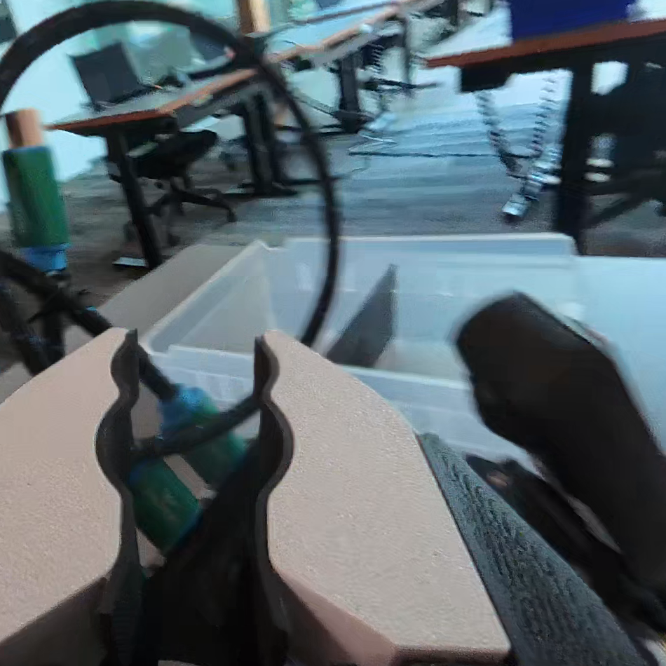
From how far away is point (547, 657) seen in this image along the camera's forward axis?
0.216ft

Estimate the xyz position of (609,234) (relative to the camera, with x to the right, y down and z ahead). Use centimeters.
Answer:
(94.0, -33.2, 237.7)

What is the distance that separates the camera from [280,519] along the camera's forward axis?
3.02 inches

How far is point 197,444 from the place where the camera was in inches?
6.42

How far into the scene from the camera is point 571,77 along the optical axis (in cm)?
169.2

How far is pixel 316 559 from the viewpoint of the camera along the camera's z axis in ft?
0.235

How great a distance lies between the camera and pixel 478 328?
6.56 inches

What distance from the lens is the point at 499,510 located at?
0.086 meters

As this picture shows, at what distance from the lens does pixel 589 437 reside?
156 millimetres

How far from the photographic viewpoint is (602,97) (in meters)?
2.035
